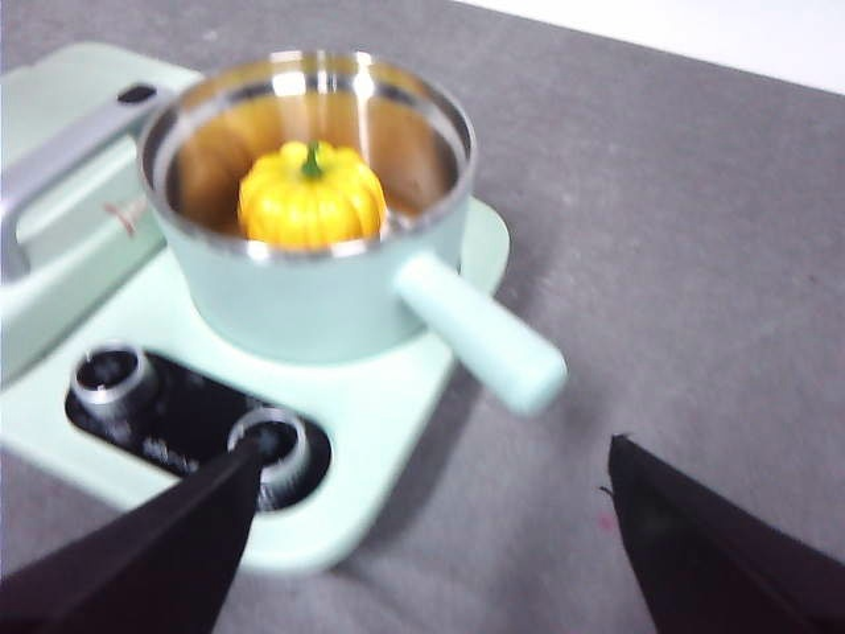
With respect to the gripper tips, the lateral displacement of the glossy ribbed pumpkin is 65 mm left.
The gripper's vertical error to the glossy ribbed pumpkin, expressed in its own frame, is 17 mm up.
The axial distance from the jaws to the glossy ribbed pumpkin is 211 mm.
